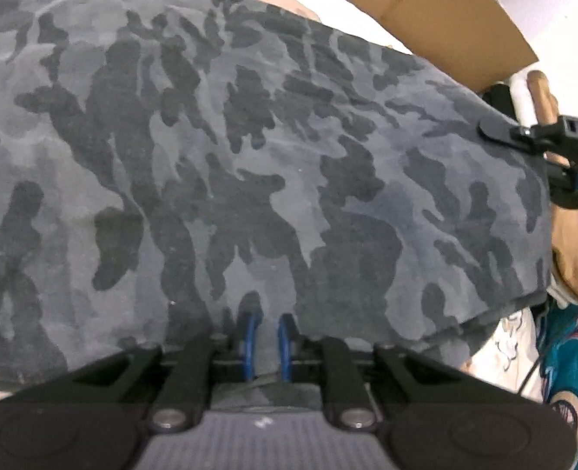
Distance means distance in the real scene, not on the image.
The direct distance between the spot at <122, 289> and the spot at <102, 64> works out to 12 cm.
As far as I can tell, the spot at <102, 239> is 12 cm from the camera.
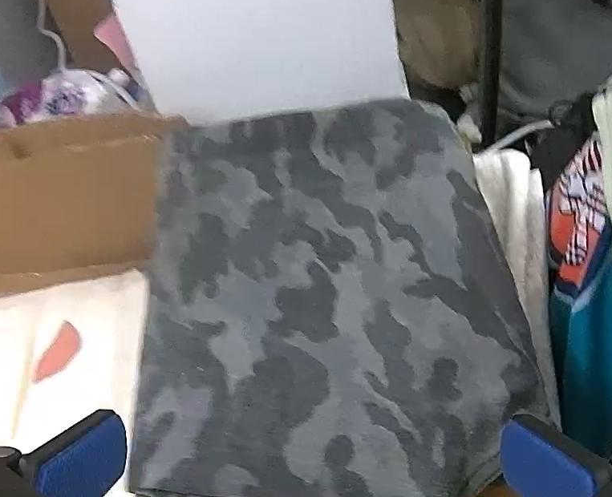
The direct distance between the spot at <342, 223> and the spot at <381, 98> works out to 13 cm.
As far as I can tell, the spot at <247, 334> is 39 cm from the camera.
